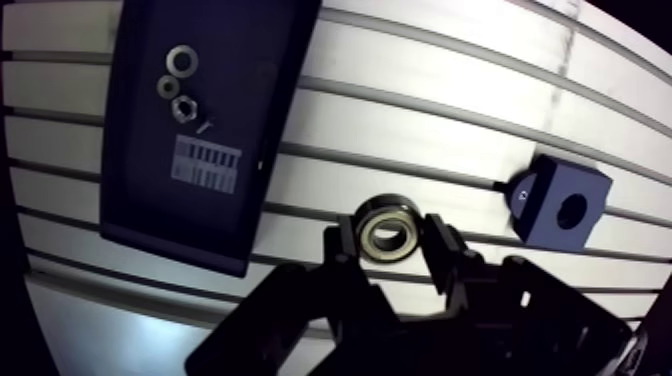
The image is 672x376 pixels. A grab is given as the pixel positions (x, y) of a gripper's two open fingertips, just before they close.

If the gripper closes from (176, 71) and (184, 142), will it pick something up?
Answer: Yes

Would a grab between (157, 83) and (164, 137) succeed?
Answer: No

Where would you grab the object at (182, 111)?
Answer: [[188, 85], [188, 128]]

